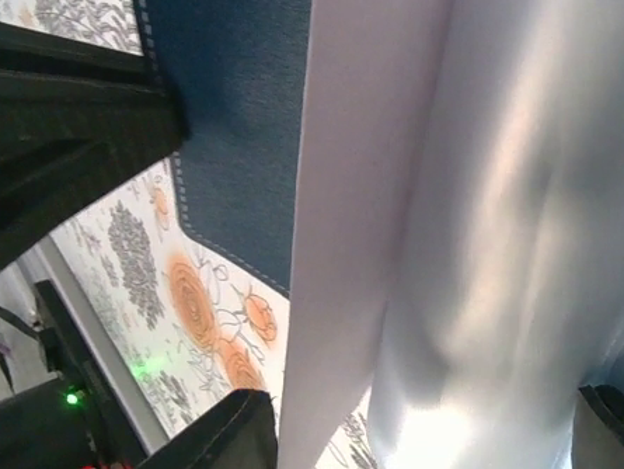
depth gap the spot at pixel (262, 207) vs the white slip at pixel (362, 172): 6.2cm.
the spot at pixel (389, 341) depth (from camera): 11.1cm.
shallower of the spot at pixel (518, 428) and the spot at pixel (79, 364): The spot at pixel (518, 428).
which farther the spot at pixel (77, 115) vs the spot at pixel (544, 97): The spot at pixel (77, 115).
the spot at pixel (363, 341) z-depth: 11.4cm.
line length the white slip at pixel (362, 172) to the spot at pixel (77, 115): 7.0cm.
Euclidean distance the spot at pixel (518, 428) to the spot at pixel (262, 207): 7.7cm.
